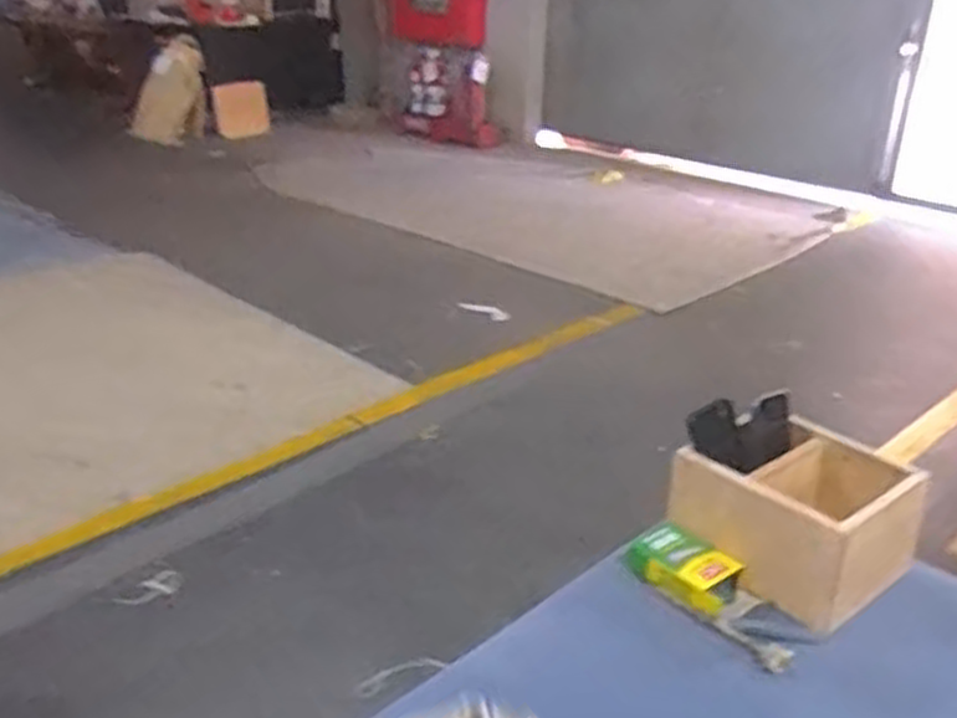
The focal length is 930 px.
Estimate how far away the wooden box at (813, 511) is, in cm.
110.2
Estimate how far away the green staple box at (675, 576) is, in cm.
106.8
